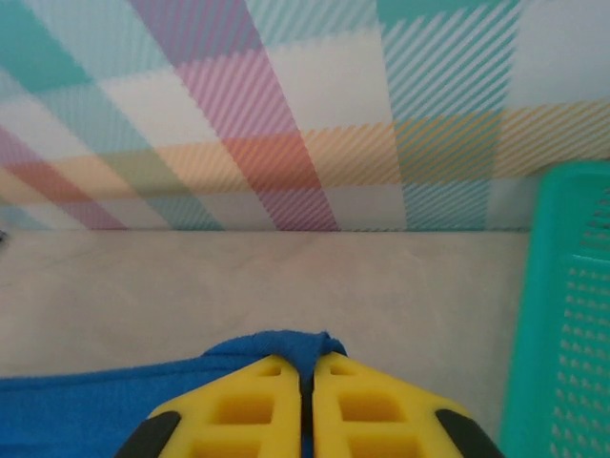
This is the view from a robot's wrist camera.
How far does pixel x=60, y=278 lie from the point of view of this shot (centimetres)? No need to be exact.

59 centimetres

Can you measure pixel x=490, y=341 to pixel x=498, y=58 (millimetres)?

252 millimetres

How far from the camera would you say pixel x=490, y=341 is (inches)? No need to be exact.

14 inches

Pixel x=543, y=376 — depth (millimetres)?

330 millimetres

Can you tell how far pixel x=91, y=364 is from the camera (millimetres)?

489 millimetres

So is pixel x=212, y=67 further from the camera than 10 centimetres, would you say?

yes

